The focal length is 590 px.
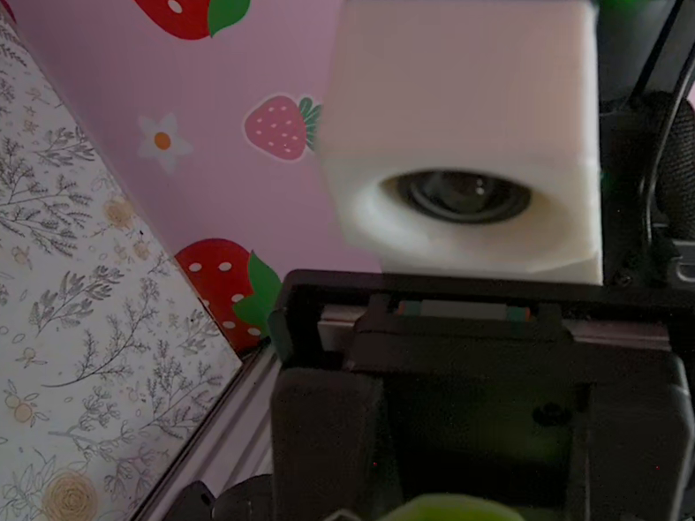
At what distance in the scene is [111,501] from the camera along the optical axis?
1.588 feet

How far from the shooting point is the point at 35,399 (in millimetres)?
471

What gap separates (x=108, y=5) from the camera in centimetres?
63.7

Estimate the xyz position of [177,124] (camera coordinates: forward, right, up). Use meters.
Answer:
(0.661, -0.169, 0.135)

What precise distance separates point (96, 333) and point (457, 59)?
20.27 inches

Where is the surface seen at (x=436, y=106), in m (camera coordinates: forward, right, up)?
(0.068, 0.011, 0.017)

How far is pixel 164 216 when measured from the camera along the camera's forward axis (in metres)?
0.697

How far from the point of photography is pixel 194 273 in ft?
2.342

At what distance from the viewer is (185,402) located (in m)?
0.580

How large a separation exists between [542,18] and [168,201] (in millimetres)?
656

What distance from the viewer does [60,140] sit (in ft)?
1.984

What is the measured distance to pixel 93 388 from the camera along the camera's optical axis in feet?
1.682

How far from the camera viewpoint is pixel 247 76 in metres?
0.628

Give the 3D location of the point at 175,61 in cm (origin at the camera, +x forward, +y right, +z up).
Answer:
(64.0, -16.7, 19.1)

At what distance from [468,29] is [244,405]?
60.2 centimetres

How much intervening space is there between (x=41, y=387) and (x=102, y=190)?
0.203 m
